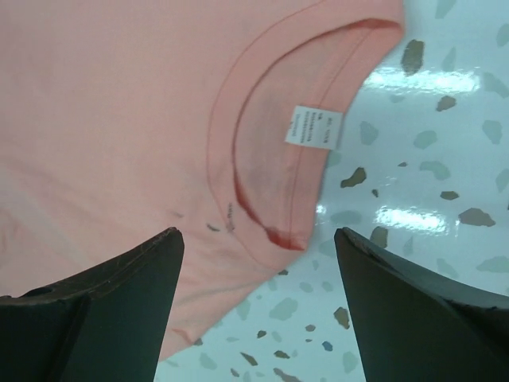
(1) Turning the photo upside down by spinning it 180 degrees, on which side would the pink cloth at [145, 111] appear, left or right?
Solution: Right
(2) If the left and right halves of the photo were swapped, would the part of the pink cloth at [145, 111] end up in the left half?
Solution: No
